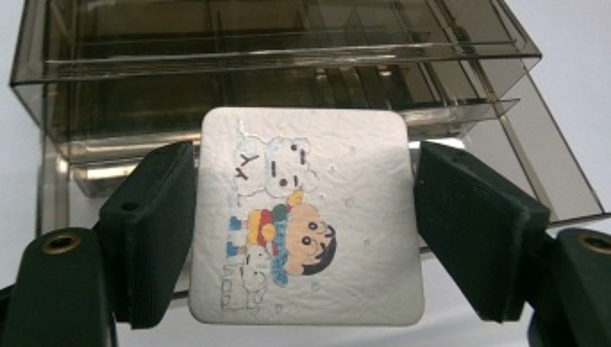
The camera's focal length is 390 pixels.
Report the depth value at pixel (x=59, y=186). (in cm) A rough figure will do. Tell me briefly.
=> Somewhere near 14 cm.
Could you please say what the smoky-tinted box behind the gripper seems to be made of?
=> It seems to be made of transparent, tinted plastic.
Pick the nearer of pixel (x=465, y=45) and the white cartoon-printed packet at (x=308, y=220). Tell me briefly.
=> The white cartoon-printed packet at (x=308, y=220), I think.
does pixel (x=11, y=249) exceed 11 cm in distance from the camera
=> Yep
What is the depth value of pixel (x=122, y=59)? (in cm) A rough figure will do. Tell me briefly.
=> The camera is 15 cm from pixel (x=122, y=59).
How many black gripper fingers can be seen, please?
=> Two
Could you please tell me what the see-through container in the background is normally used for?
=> Storing or organizing items
